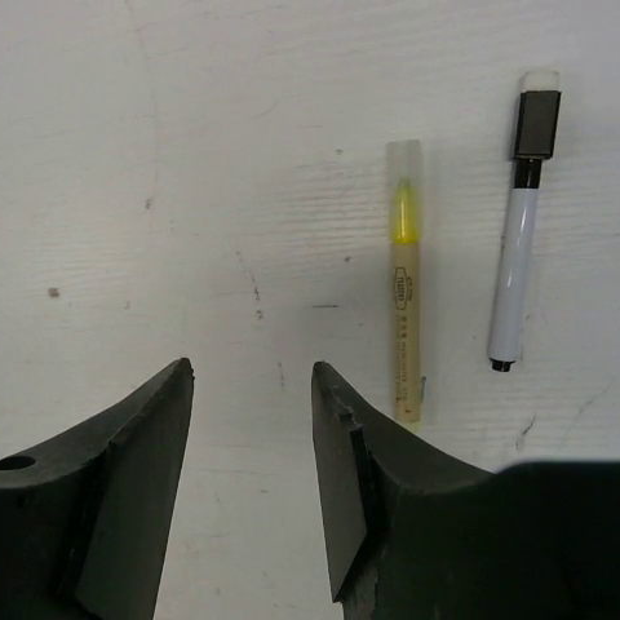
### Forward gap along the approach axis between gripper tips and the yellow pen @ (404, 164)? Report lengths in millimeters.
95

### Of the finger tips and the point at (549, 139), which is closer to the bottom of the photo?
The finger tips.

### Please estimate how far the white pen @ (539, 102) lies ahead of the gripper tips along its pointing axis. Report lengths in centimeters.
9.0

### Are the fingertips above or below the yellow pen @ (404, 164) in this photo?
Below.

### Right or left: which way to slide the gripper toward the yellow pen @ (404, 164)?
right

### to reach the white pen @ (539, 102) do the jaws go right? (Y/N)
Y.

